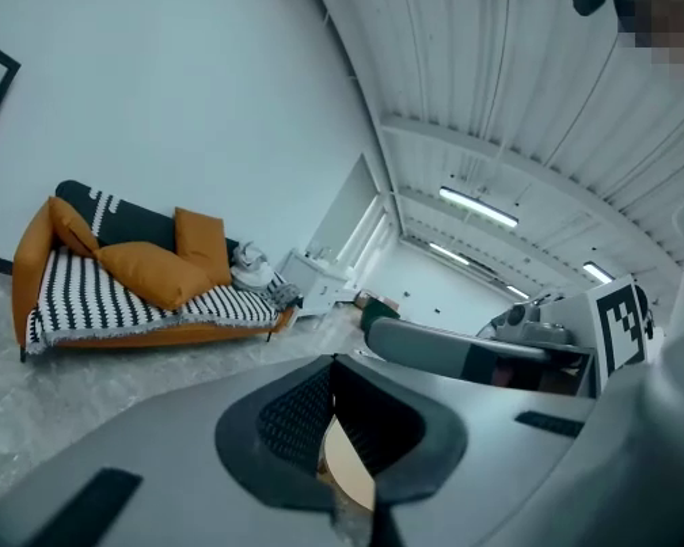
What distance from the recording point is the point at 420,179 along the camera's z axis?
10.308ft

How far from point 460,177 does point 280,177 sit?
2405 mm

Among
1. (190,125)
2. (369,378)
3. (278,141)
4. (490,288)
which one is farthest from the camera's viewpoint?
(490,288)

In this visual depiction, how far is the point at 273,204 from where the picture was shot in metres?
1.76

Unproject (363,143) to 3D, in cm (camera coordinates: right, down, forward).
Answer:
(28.7, -169.0, 233.3)

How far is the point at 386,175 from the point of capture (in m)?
3.35

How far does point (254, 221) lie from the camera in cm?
169.1

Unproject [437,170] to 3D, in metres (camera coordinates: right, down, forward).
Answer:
(1.416, -1.480, 2.606)

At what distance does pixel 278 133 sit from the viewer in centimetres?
138.6

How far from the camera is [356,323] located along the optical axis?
4015 millimetres

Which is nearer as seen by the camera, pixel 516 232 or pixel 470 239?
pixel 516 232

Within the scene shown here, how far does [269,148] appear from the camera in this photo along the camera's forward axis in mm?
1402

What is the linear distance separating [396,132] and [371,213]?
1.93 m

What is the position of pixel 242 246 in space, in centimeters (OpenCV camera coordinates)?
(-78.9, -20.5, 149.8)

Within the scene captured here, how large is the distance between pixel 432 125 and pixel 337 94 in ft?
3.57

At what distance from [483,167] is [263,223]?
257.4 centimetres

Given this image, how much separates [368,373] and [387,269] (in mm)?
5923

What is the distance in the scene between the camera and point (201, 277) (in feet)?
3.06

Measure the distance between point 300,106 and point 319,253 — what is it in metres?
1.76

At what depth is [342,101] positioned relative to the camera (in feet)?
5.51

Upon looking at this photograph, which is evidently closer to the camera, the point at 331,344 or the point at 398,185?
the point at 331,344

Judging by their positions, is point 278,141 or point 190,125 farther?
point 278,141

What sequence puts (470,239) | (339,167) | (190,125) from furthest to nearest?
(470,239)
(339,167)
(190,125)
